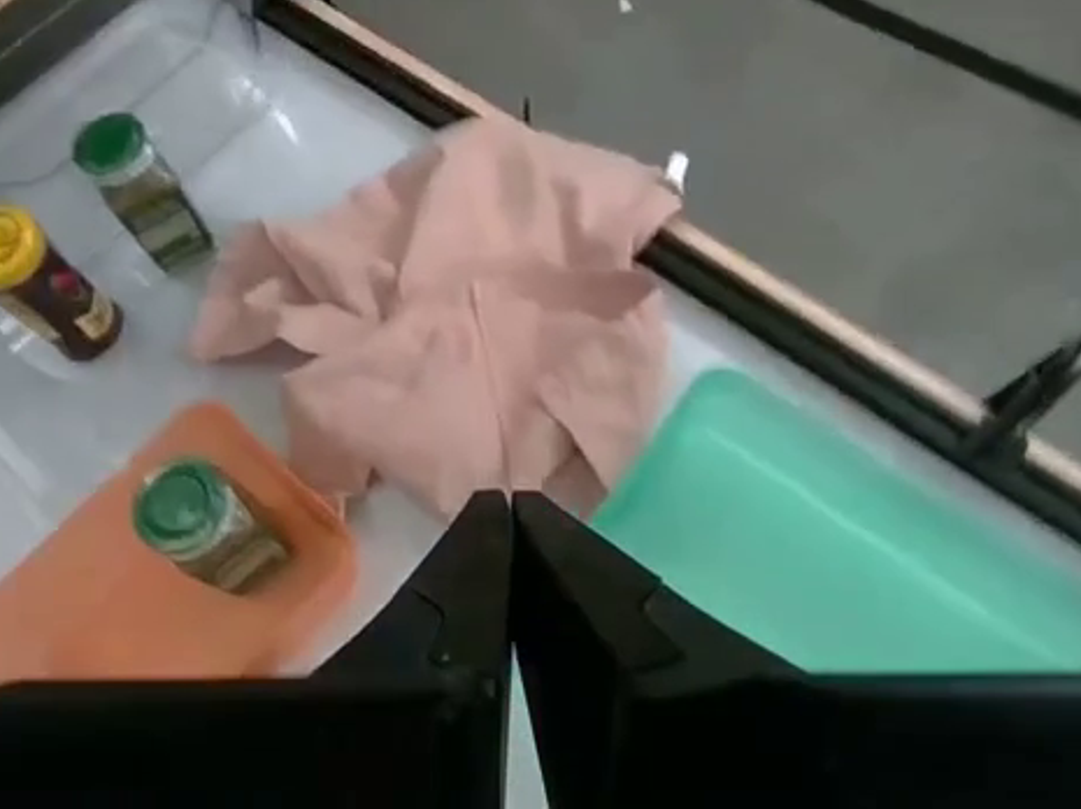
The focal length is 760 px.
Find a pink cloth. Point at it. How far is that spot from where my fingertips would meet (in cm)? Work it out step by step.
Where the fingertips would meet: pixel (515, 524), depth ≈ 10.9 cm
Pink cloth: pixel (463, 298), depth ≈ 46.9 cm
Forward = object depth - fingertip depth = 46.9 - 10.9 = 36.0 cm
Right of the fingertips ≈ 0.3 cm
Down from the fingertips ≈ -7.9 cm
Total distance = √(forward² + right² + down²) = √(36.0² + 0.3² + (-7.9)²) = 36.9 cm
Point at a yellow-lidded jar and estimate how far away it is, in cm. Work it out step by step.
Pixel: (8, 263)
Opposite edges: (9, 313), (63, 259)
Apparent size = √((63 - 9)² + (313 - 259)²) = 76 px
Actual size ≈ 4.5 cm
Distance from the camera = focal length × actual size / apparent size = 760 × 4.5 / 76 = 45.0 cm
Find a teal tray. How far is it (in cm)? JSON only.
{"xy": [805, 540], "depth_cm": 40.6}
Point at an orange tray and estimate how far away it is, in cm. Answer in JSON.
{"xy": [96, 612], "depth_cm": 43.2}
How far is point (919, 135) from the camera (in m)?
1.53
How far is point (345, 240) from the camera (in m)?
0.49
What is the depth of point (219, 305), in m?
0.50
